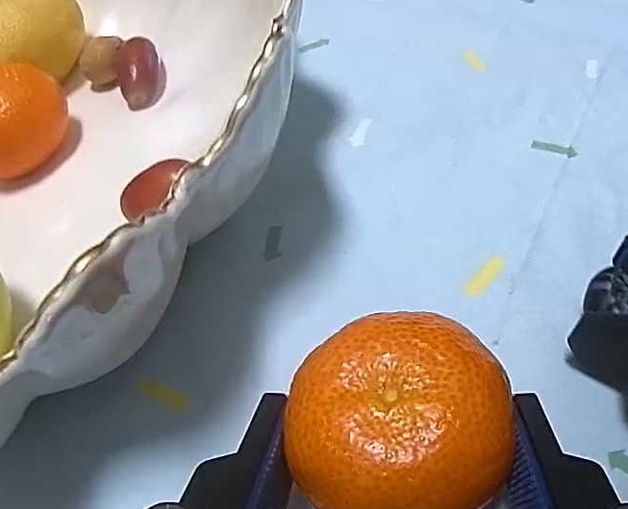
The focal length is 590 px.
The point at (89, 437) or the point at (194, 139): which one is farther away from the camera?

The point at (194, 139).

What's nearer the camera in this picture, the point at (608, 47) or the point at (460, 204)?

The point at (460, 204).

Camera distance of the lemon @ (24, 30)? A rough figure will do.

219 millimeters.

Which one is deeper in the image, the point at (530, 7) or the point at (175, 148)?

The point at (530, 7).

How far off is the point at (453, 44) from whoever took this picture? A rough figure will do.

234 millimeters.

